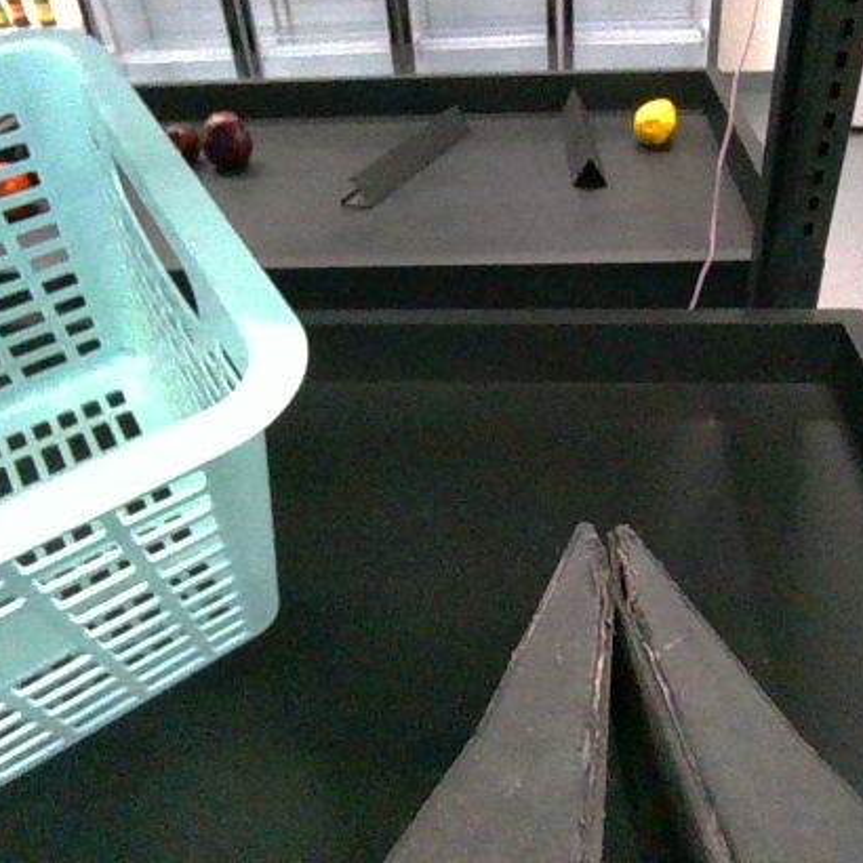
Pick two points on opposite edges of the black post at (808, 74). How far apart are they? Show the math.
Real size: about 6.8 cm
Opposite edges: (776, 68), (857, 84)
Size in pixels = sqrt((857 - 776)^2 + (84 - 68)^2) = 83 px
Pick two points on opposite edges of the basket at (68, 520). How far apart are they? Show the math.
Real size: about 30.7 cm
Opposite edges: (83, 36), (83, 735)
Size in pixels = 735 - 36 = 699 px
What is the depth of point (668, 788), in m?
0.07
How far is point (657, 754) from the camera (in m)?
0.07
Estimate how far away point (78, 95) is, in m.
0.39
